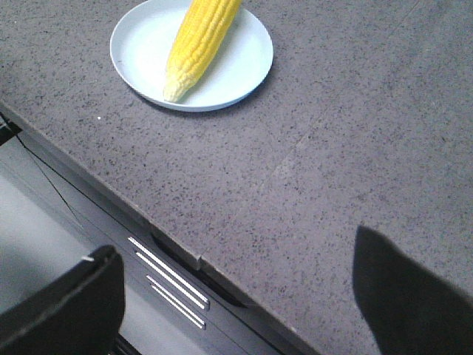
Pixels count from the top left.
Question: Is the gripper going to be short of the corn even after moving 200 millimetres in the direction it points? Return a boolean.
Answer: True

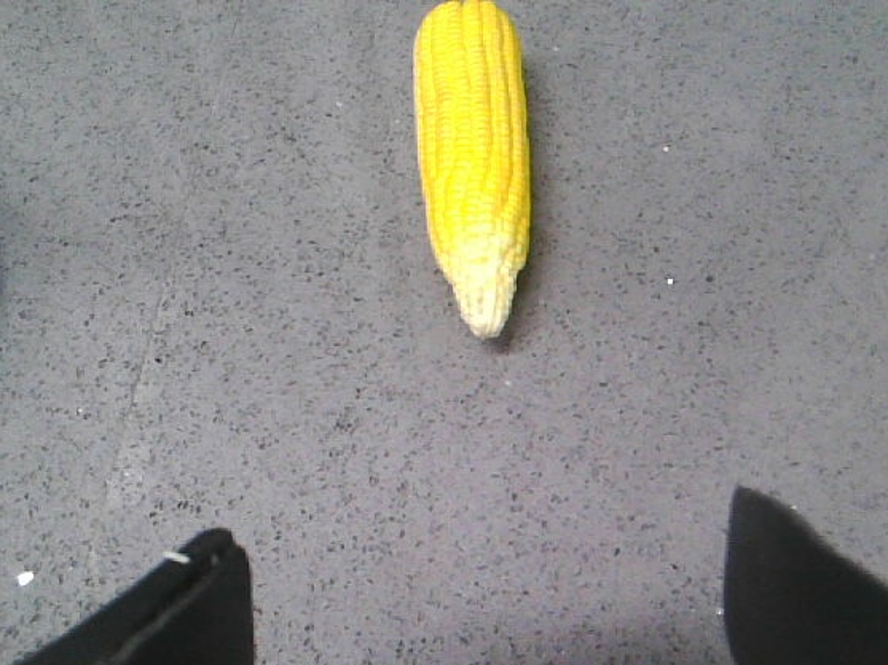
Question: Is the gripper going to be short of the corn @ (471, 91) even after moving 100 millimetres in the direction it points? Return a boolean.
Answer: True

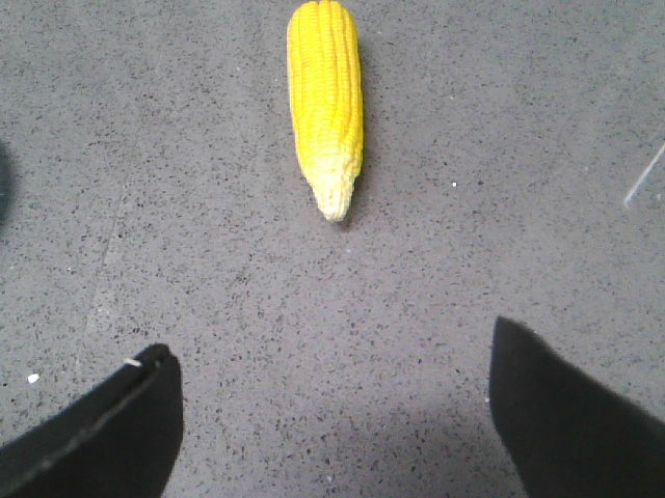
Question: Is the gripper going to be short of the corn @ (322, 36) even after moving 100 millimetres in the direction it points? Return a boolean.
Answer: True

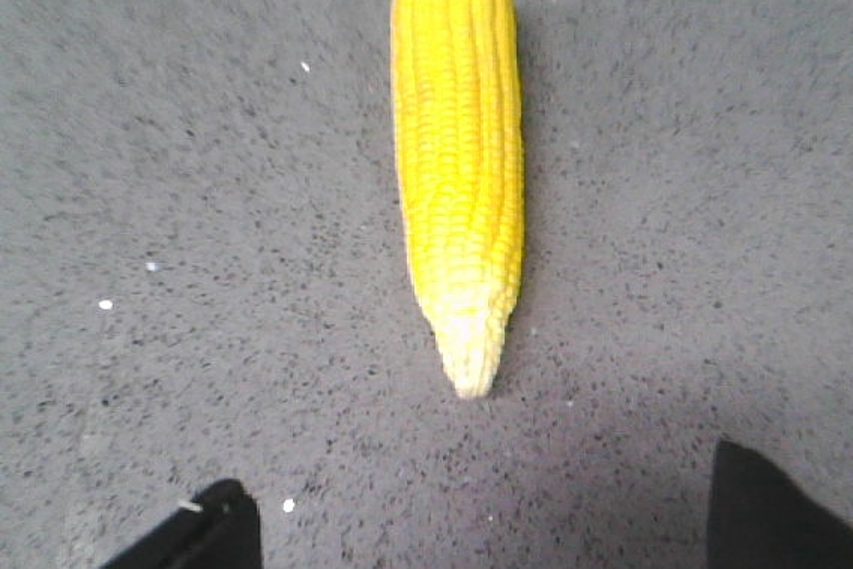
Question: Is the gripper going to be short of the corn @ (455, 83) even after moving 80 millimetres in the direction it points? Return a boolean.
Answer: True

